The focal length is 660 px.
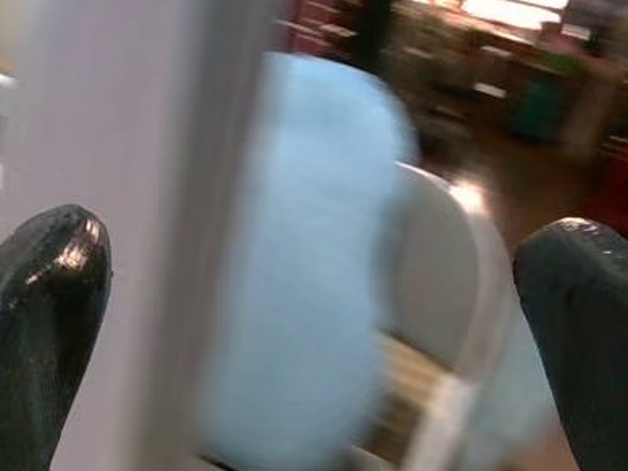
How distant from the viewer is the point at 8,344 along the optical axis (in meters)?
0.07

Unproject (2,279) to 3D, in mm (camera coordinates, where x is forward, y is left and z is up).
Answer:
(71, 35, -5)

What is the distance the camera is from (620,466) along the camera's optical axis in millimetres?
81

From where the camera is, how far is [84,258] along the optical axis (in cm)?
8.5

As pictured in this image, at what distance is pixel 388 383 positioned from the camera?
0.65 metres

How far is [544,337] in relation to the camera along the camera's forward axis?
0.10 meters

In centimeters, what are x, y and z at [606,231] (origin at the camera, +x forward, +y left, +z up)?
(9.6, -4.2, 0.1)

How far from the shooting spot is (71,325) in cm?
8.2

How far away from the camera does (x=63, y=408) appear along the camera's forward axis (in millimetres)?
85

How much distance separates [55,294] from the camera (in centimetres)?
7.7

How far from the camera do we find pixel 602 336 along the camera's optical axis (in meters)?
0.08
